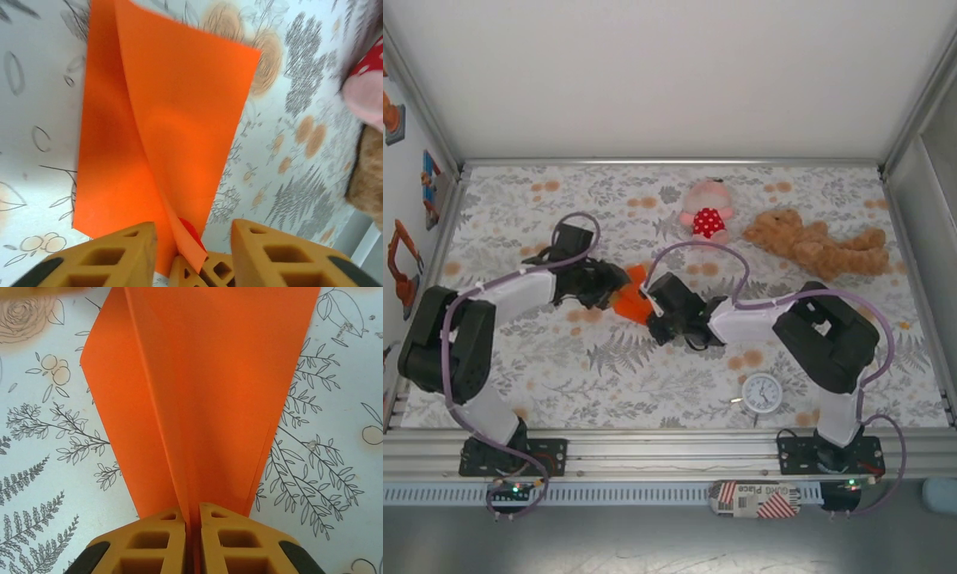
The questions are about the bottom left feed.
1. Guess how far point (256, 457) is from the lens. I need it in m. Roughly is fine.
0.10 meters
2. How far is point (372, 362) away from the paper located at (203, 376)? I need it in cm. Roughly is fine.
7 centimeters
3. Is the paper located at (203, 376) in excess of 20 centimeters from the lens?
no
